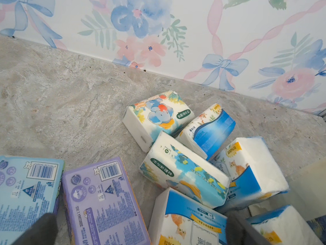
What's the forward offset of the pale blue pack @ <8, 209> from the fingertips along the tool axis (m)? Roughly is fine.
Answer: 0.11 m
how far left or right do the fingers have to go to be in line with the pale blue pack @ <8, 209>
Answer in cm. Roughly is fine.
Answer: left 17 cm
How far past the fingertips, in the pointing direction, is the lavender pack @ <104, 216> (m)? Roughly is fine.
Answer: 0.12 m
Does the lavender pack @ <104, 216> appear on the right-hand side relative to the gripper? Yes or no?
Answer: no
